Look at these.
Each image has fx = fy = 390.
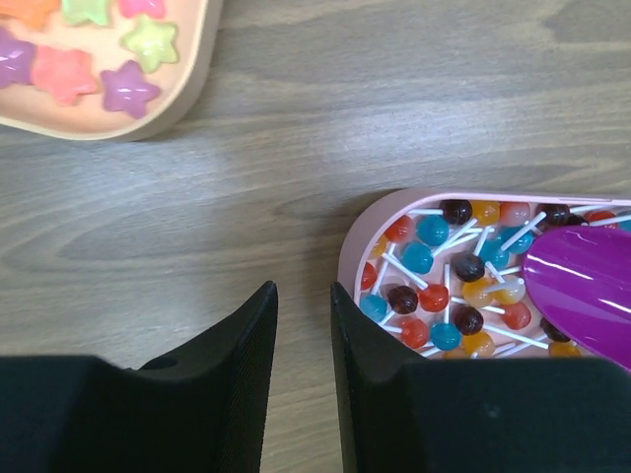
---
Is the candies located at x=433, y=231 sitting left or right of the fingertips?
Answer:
Right.
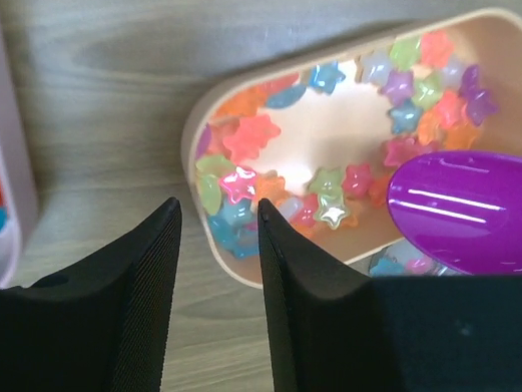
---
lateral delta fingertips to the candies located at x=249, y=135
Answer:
Right 0.015 m.
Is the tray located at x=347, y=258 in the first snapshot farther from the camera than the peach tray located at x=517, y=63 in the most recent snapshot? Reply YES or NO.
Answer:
NO.
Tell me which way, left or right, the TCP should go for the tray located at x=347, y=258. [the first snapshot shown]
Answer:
Right.
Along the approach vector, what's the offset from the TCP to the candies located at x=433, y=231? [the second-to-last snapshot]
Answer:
Around 0.036 m.
